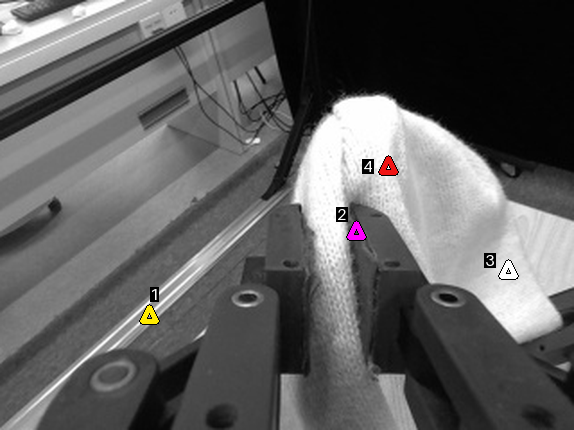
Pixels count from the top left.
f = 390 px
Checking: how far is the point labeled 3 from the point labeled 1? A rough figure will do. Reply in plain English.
About 120 cm, straight-line.

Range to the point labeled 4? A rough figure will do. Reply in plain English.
It's roughly 10 cm from the lens.

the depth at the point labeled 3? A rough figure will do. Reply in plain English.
Close to 18 cm.

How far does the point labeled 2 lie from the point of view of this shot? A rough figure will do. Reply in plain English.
Its depth is about 9 cm.

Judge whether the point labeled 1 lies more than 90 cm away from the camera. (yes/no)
yes

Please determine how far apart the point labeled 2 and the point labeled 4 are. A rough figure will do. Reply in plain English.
2 cm or so.

